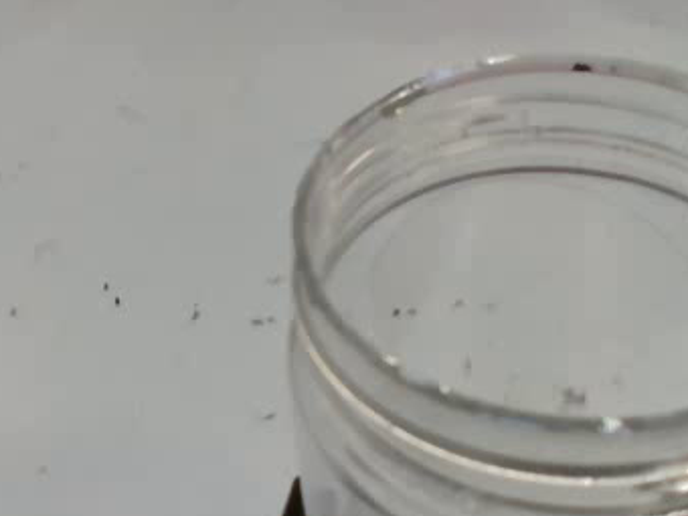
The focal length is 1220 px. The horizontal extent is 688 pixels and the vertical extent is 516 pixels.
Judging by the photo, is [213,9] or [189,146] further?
[213,9]

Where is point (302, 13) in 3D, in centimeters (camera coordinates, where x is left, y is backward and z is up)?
(2.2, -64.2, 12.7)

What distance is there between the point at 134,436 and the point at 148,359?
0.126ft

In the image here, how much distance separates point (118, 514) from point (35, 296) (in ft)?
0.385

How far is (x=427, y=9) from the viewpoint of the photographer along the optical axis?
0.643 m

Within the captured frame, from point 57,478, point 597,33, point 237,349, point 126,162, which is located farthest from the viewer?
point 597,33

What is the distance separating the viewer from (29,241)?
1.627 ft

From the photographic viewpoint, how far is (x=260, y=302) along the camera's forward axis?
0.466m

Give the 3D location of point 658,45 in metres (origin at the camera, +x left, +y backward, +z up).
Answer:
(-0.151, -0.608, 0.102)

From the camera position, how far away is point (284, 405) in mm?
422

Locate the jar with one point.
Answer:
[579, 391]

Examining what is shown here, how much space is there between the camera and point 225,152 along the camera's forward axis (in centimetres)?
54.4

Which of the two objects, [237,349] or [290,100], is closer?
[237,349]

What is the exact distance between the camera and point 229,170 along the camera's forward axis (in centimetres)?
53.3

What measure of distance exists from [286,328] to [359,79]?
7.03 inches

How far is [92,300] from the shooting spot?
46.8 cm

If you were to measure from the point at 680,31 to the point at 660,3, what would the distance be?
3.0 cm

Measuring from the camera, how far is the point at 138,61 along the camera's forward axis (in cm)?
60.7
